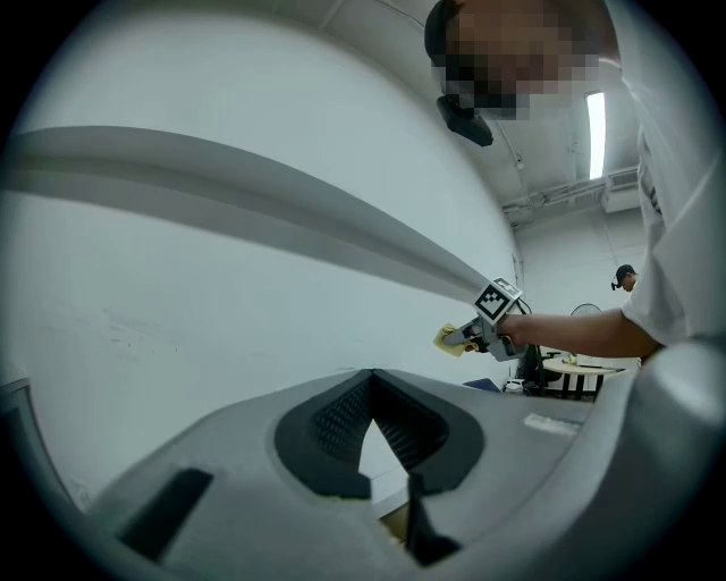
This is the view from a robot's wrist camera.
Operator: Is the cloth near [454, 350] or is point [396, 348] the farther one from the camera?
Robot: Point [396, 348] is deeper.
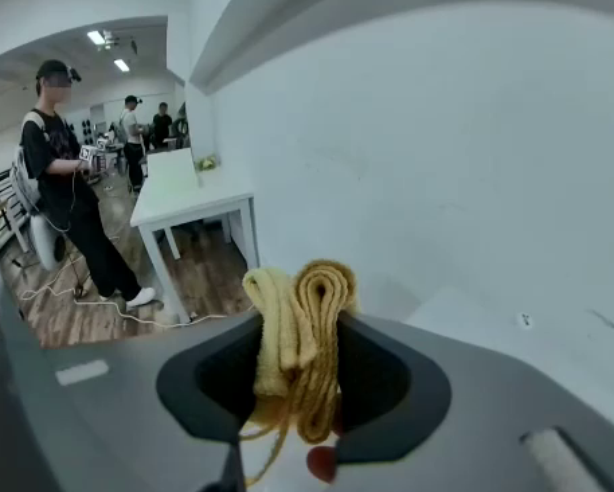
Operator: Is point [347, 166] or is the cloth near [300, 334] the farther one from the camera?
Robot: Point [347, 166] is deeper.
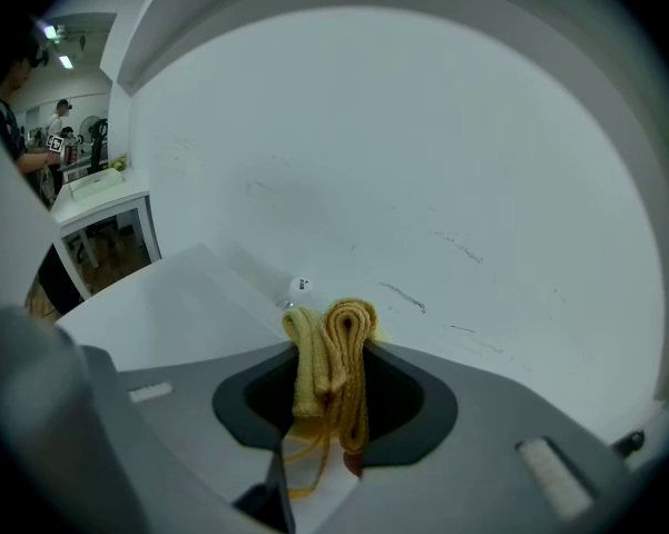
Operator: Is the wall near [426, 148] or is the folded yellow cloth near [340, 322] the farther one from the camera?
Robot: The wall is deeper.
